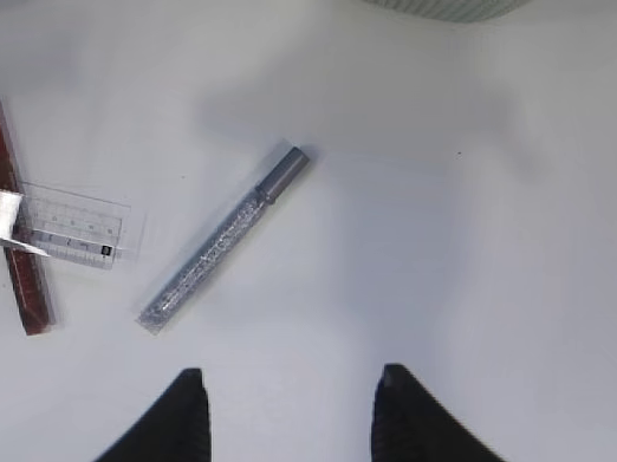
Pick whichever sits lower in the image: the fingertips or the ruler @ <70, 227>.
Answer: The fingertips
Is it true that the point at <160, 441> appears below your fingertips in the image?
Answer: Yes
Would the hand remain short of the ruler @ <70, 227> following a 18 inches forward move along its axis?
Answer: No
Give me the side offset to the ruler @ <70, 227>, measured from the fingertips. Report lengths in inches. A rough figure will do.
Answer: 5 inches left
